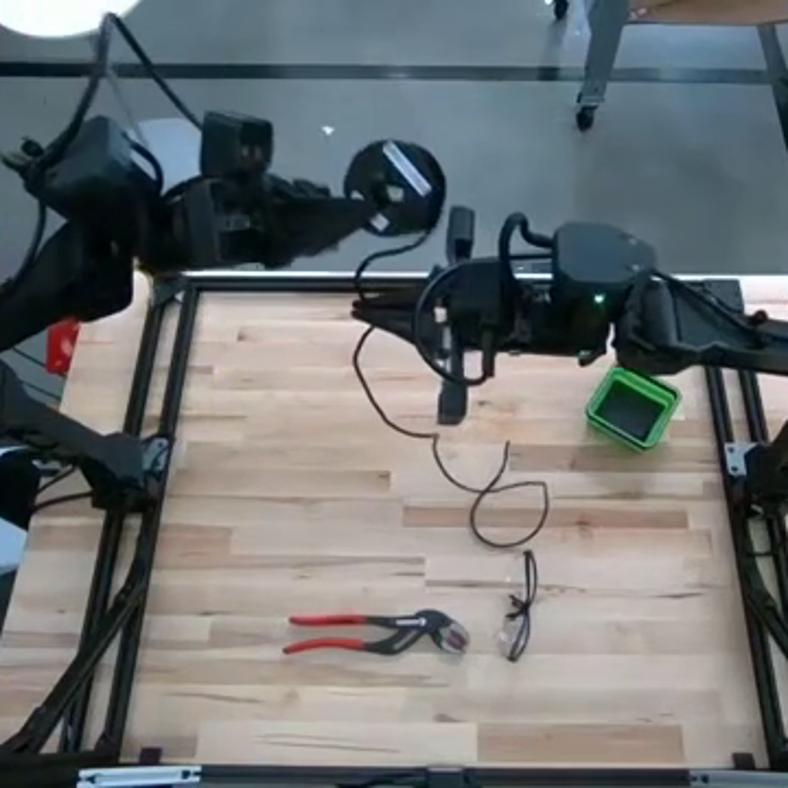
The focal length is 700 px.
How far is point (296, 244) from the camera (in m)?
0.502
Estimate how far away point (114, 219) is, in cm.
49.2
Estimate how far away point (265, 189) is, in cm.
48.2
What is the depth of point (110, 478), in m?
0.895
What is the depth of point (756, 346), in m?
0.597
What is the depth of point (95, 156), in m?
0.458
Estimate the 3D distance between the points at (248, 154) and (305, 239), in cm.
8.2
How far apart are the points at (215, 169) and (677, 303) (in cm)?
38.1
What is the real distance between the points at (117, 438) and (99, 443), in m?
0.033
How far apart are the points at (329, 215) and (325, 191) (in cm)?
11.3
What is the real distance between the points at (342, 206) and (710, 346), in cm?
32.1
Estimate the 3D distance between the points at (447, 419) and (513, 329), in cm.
8.9
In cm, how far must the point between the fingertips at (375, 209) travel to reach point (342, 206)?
2.3
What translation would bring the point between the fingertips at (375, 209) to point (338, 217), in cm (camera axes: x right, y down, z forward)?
-2.6, 0.7, -0.2
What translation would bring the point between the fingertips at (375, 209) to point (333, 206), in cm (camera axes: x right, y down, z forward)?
-2.9, -0.1, -0.4
